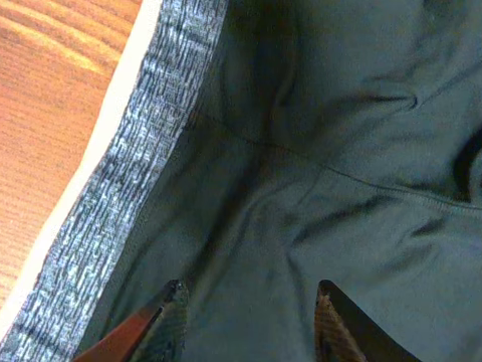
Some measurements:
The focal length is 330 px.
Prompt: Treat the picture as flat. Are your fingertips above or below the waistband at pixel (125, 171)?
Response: below

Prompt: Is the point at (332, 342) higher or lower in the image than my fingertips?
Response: lower

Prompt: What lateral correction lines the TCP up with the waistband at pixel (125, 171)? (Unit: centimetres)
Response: 7 left

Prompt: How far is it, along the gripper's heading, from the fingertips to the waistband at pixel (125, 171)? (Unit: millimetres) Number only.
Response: 107

